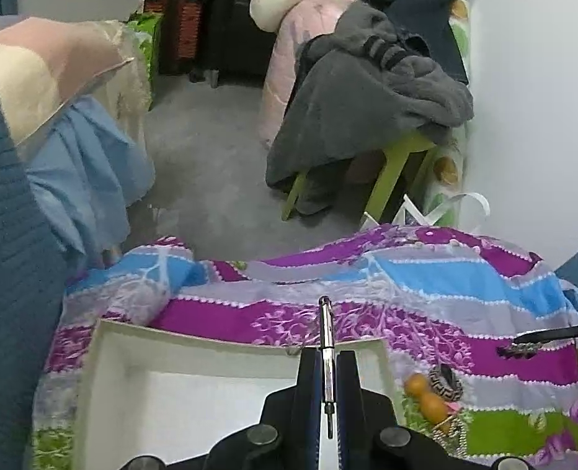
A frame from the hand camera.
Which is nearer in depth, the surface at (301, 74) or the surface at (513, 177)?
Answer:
the surface at (513, 177)
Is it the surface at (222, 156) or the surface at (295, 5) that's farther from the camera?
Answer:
the surface at (222, 156)
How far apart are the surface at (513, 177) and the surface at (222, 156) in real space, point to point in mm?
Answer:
910 millimeters
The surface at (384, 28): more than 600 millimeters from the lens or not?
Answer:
yes
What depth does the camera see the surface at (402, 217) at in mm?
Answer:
843 millimeters
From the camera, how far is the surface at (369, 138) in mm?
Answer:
758 millimeters
